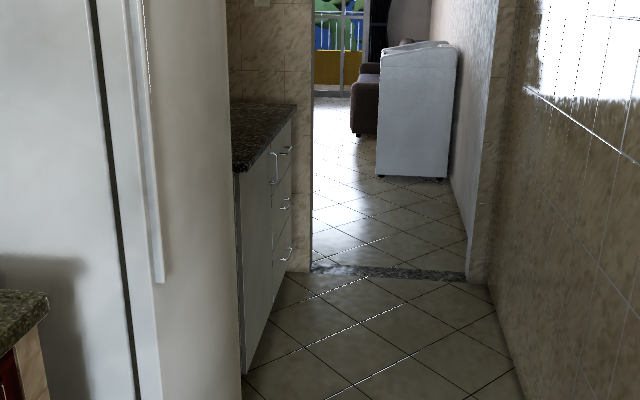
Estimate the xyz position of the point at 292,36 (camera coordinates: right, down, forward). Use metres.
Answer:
(-0.125, -0.746, 2.615)

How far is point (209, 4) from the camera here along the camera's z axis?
4.007 ft

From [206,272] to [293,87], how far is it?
1.55 m

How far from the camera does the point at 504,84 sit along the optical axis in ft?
8.46

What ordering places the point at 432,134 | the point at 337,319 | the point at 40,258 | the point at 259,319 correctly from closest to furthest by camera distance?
the point at 40,258 → the point at 259,319 → the point at 337,319 → the point at 432,134

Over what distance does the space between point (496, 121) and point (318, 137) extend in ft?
10.86

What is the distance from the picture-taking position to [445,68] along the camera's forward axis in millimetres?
4219

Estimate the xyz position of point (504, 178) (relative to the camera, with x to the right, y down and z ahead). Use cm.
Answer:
(84.9, -9.9, 263.8)

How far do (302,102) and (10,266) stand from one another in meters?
1.78

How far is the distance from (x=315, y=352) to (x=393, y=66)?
2.56m

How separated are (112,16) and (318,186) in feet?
11.30

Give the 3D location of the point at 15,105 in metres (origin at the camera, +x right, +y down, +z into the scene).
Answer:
(-0.533, -0.166, 1.005)

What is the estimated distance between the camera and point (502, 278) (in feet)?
8.44

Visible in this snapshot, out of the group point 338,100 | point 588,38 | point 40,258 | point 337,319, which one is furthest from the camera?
point 338,100

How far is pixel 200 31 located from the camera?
46.25 inches

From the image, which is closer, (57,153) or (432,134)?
(57,153)

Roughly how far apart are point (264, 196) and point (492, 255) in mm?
1269

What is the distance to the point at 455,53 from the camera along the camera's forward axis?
4173mm

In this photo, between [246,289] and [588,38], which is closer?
[588,38]

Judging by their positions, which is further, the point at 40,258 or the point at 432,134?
the point at 432,134

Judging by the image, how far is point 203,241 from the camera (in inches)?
50.41

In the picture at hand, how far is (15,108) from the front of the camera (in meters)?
1.01

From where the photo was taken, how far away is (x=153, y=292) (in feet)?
3.63
